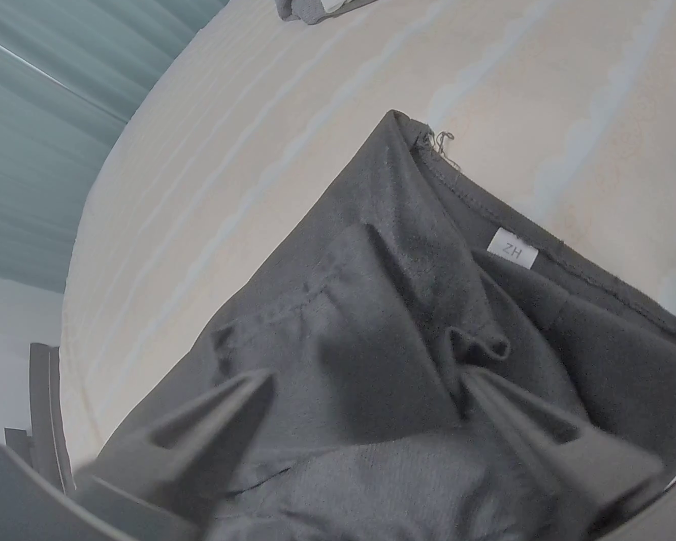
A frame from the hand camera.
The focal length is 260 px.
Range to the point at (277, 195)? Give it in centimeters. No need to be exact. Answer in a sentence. Relative to the camera, the point at (277, 195) sits at a depth of 18 centimetres.
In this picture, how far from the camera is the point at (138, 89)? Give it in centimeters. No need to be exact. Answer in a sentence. The camera depth at the point at (138, 89) is 99 centimetres.
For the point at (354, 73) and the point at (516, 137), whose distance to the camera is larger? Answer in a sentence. Checking the point at (354, 73) against the point at (516, 137), the farther from the camera turns out to be the point at (354, 73).
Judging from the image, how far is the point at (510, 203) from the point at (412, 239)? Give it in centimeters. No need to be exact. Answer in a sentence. The 3D distance between the point at (510, 203) and the point at (412, 239) comes to 5 centimetres.
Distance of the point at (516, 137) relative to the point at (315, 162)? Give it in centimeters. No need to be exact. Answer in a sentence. In the real scene, the point at (315, 162) and the point at (516, 137) are separated by 12 centimetres, point to point.
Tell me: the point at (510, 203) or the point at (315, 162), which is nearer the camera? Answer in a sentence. Comparing how far the point at (510, 203) and the point at (315, 162) are from the camera, the nearer is the point at (510, 203).
